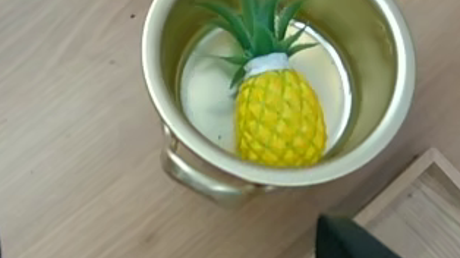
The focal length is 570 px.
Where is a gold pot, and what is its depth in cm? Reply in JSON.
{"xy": [359, 71], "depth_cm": 40.2}
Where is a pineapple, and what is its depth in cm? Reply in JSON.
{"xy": [279, 110], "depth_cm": 34.6}
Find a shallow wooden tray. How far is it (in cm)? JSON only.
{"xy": [428, 216], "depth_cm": 37.7}
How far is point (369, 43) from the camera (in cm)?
38.8
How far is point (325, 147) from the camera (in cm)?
35.4
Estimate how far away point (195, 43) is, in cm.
41.3
